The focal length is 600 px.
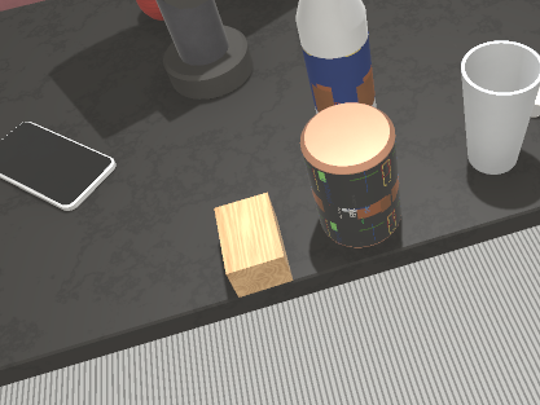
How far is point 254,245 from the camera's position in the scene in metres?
0.498

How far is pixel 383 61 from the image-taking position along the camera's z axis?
25.82 inches

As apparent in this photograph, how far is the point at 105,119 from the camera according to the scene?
2.267 feet

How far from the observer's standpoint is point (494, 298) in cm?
142.7

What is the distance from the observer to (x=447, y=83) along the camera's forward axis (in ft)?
2.018

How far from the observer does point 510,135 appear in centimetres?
48.4

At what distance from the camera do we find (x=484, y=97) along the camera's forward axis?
453mm

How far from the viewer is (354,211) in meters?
0.473
